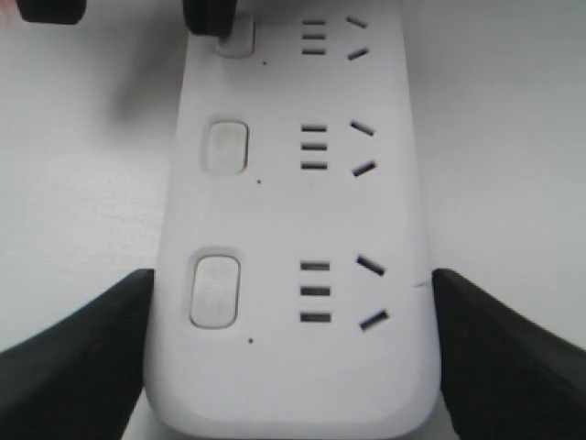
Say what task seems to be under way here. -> The robot seems to be handling a power strip, perhaps to press a switch or plug something in, though the exact task isn't certain.
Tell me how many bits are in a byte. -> A byte has eight bits.
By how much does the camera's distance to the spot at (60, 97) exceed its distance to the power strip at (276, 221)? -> ~5.4 cm
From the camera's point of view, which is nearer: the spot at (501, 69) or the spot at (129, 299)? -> the spot at (129, 299)
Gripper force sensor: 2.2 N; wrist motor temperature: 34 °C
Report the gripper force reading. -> The gripper force reading is 2.2 N.
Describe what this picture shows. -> A white power strip with rows of socket slots and switches lies on a pale surface, with dark gripper parts visible at the edges of the view.
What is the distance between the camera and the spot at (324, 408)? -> ~10.0 cm
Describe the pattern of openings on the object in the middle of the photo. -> It has repeated groups of dark slots, each with three parallel slots beside two slanted ones.
